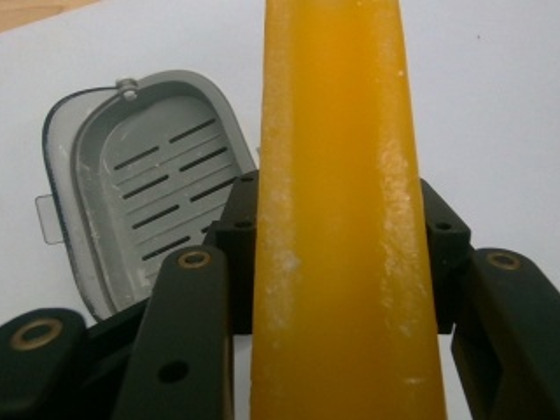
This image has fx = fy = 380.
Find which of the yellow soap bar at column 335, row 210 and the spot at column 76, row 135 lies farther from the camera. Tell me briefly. The spot at column 76, row 135.
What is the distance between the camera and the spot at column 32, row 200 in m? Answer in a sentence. The depth is 0.213 m.
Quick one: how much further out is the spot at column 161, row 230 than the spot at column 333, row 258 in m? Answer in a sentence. The spot at column 161, row 230 sits 0.112 m further back.
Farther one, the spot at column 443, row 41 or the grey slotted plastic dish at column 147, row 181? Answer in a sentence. It's the spot at column 443, row 41.
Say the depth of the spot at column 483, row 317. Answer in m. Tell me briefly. Approximately 0.066 m.
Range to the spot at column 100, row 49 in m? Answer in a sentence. I'd say 0.241 m.
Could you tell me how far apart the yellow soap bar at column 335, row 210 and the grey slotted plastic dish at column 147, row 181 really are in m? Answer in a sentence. That's roughly 0.138 m.
